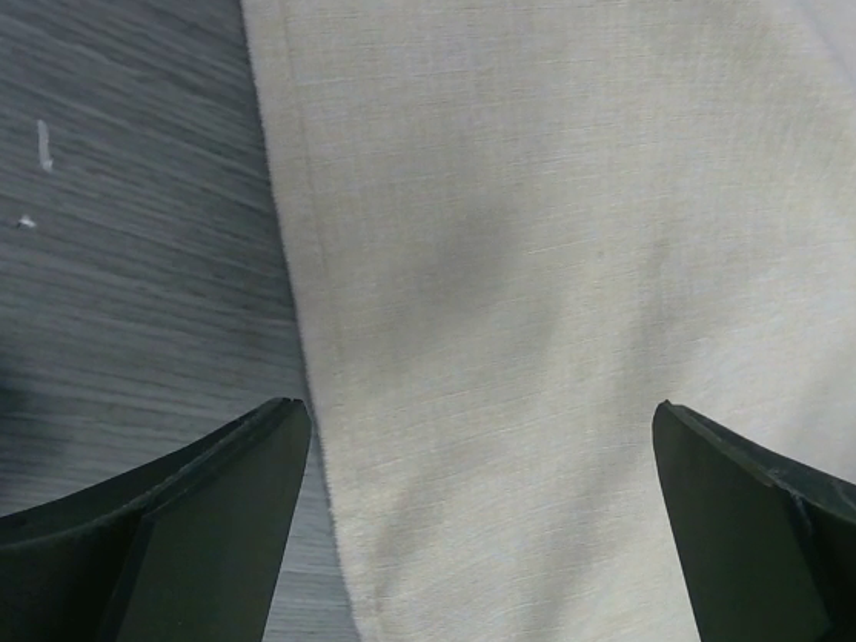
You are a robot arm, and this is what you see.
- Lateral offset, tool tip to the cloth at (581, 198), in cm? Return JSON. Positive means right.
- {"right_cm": 3.3}
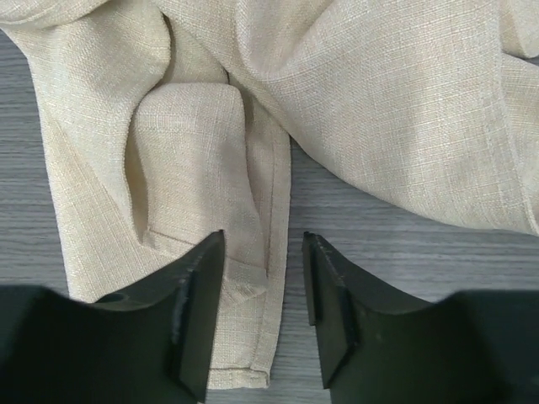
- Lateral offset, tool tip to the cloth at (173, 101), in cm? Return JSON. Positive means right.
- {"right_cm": -3.8}
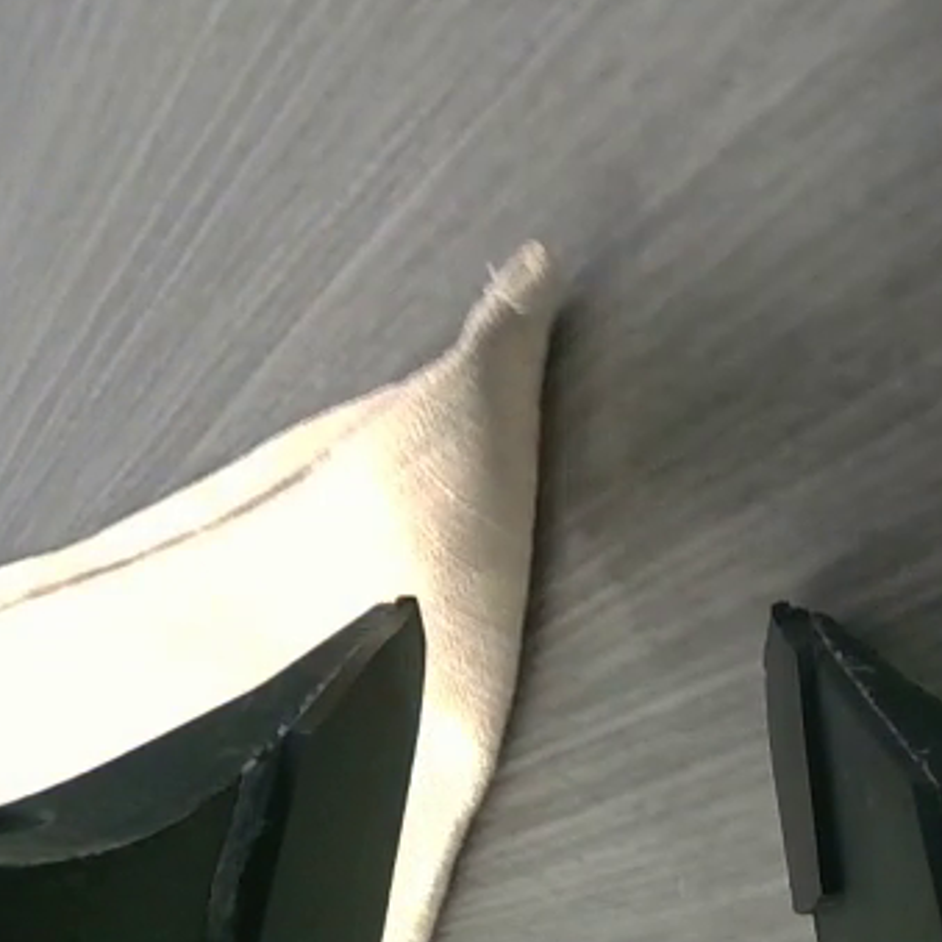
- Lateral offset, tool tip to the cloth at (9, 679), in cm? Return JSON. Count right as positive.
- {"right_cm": -19.2}
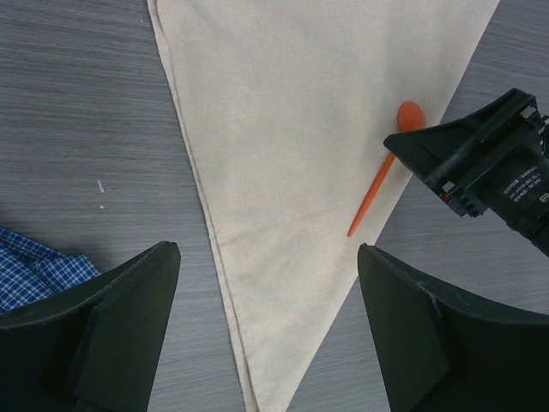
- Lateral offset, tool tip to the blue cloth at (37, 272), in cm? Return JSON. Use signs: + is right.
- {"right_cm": -18.2}
